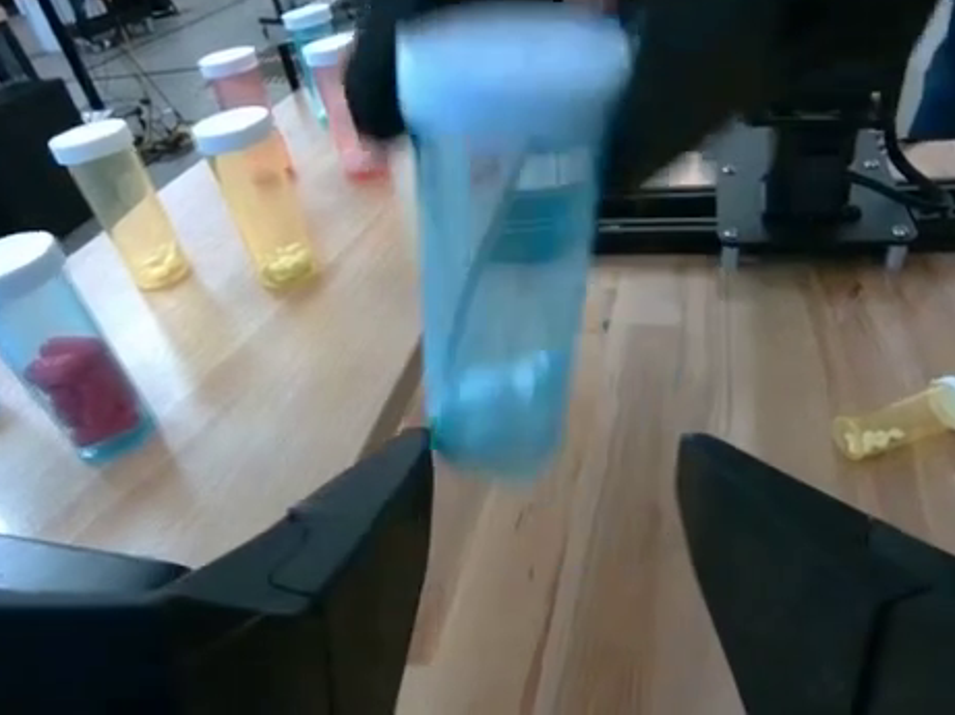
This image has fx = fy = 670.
<question>Give your best guess for how wide the yellow medicine bottle at pixel (239, 137) is. (Unit: cm)</question>
<answer>Just about 2.4 cm.</answer>
<question>What would the yellow medicine bottle at pixel (239, 137) measure tip to tip (cm)?</question>
<answer>It comes to about 6.3 cm.</answer>
<question>Check which of the white cap at pixel (3, 268) and the blue bottle at pixel (510, 65) is farther from the camera.</question>
<answer>Looks like the white cap.</answer>
